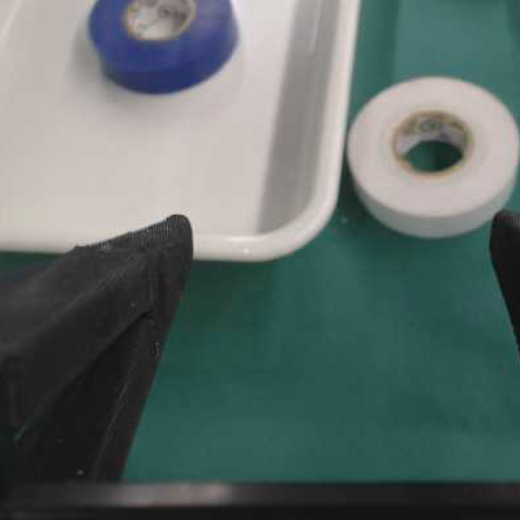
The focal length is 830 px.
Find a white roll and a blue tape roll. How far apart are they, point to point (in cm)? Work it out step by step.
White roll: pixel (442, 203), depth ≈ 35.0 cm
Blue tape roll: pixel (163, 30), depth ≈ 43.6 cm
Offset in the image plane ≈ 16.2 cm
Depth offset = 43.6 − 35.0 = 8.6 cm
Total distance = √(offset in the image plane² + depth offset²) = √(16.2² + 8.6²) = 18.3 cm
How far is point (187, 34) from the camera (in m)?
0.42
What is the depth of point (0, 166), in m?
0.41
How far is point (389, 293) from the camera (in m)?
0.35
